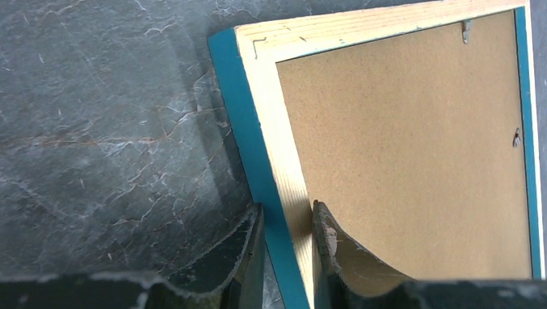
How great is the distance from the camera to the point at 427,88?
0.730 feet

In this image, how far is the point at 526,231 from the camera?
37.1 cm

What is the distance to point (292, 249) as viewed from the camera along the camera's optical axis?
144 millimetres

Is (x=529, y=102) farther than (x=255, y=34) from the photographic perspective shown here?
Yes

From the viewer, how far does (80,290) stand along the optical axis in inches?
1.34

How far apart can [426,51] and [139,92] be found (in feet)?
0.587

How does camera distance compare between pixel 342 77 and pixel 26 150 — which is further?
pixel 342 77

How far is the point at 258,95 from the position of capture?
0.425ft

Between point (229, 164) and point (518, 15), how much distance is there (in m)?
0.331

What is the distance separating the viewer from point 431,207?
9.06 inches

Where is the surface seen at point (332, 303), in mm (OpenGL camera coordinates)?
(13, -33, -76)

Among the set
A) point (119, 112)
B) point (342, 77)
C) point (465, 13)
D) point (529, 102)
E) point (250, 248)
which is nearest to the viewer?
point (250, 248)

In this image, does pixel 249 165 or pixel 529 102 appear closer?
pixel 249 165

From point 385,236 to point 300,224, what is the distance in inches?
2.99

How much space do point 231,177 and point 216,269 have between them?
0.069 metres

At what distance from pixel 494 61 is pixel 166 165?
296mm

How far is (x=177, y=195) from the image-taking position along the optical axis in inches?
5.14

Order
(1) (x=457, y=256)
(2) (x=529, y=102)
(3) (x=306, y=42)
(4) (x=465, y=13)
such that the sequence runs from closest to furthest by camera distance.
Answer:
(3) (x=306, y=42) < (4) (x=465, y=13) < (1) (x=457, y=256) < (2) (x=529, y=102)

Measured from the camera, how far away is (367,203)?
0.607 feet

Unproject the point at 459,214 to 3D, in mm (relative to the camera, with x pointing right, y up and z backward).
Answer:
(143, -46, -259)

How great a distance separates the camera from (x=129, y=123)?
0.120 m

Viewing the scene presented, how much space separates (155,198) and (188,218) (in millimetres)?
15

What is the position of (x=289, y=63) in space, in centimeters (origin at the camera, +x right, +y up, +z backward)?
(0.7, 3.8, -14.7)
